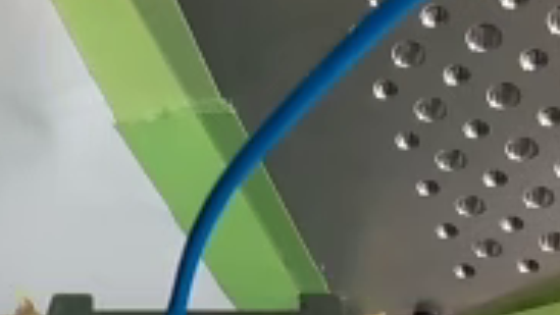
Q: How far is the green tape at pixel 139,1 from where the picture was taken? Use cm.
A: 26.8 cm
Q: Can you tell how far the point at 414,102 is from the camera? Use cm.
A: 27.3 cm
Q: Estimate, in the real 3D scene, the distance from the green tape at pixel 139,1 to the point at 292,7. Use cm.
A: 4.5 cm
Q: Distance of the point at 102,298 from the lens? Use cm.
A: 38.3 cm
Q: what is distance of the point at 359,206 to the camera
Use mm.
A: 308 mm
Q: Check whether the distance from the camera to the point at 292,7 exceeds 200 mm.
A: yep
